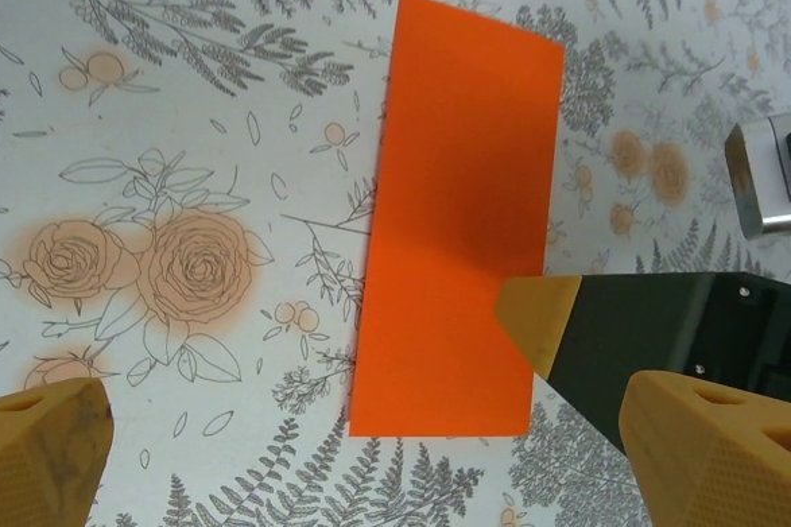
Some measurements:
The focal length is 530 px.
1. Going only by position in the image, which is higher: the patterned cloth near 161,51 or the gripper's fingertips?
The patterned cloth near 161,51 is higher in the image.
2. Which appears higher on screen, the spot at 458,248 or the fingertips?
The spot at 458,248 is higher in the picture.
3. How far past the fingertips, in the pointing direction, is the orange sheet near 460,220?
About 15.4 centimetres, forward only.
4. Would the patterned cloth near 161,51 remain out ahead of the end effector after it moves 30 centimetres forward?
No
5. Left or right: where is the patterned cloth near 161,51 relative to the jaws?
That's left.
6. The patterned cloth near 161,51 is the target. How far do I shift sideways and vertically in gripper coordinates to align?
Move the gripper 7.4 centimetres to the left and 3.9 centimetres up.
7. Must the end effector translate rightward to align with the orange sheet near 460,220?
Yes
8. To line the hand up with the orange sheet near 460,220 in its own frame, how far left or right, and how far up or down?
The in-plane displacement from the gripper axis to the orange sheet near 460,220 amounts to 4.6 centimetres to the right and 4.3 centimetres down.
